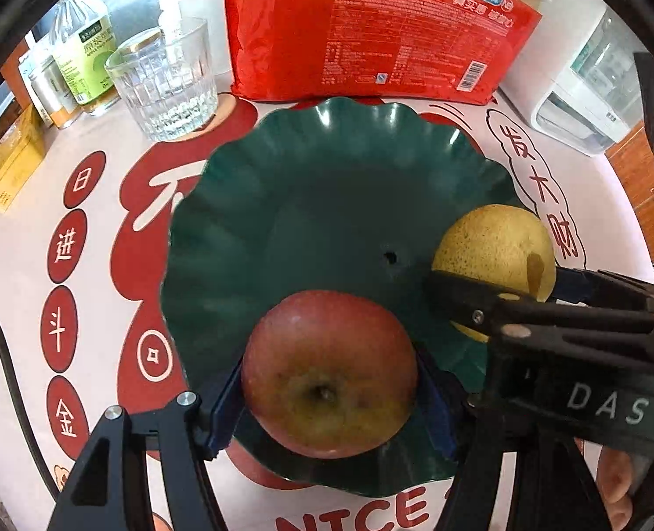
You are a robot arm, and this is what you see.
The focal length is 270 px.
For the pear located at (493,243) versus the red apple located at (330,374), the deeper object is the pear.
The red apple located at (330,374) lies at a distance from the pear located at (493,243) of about 8 centimeters.
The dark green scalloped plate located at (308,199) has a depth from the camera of 16 centimeters.
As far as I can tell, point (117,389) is 11 centimeters from the camera.
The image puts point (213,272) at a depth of 13 centimeters.
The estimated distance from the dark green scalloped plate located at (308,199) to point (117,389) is 17 centimeters.
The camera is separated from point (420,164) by 17 centimeters.
